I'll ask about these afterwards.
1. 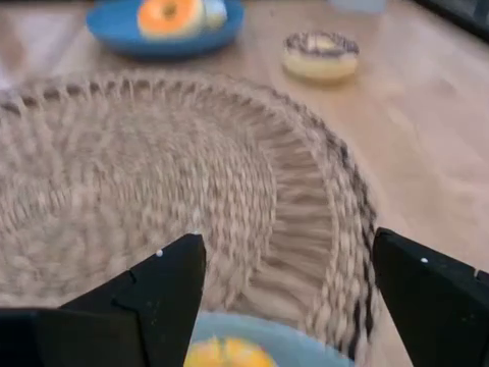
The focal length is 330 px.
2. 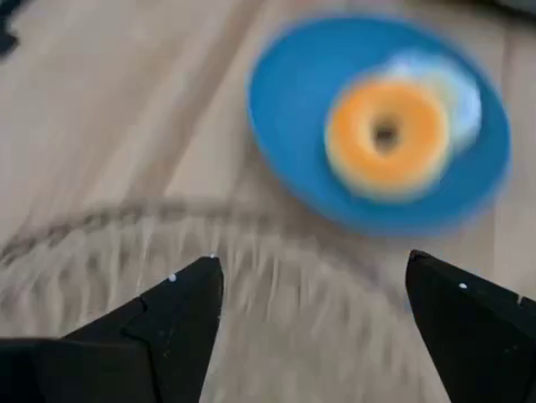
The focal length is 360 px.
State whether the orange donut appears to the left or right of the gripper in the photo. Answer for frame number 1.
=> Left.
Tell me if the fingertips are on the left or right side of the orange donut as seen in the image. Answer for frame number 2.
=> Left.
